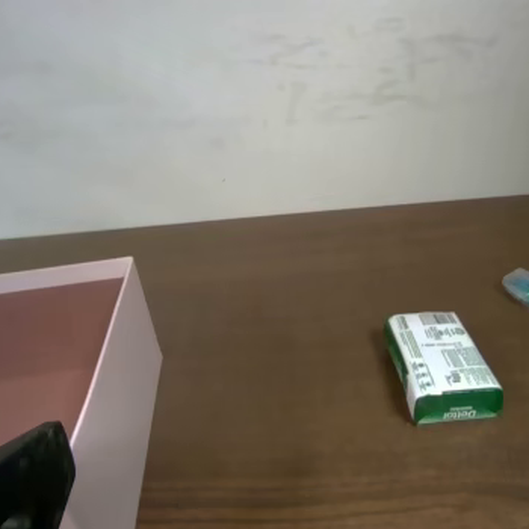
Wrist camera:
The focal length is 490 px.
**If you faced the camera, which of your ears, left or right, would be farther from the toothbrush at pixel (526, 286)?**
right

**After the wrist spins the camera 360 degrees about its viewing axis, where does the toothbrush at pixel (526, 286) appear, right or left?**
right

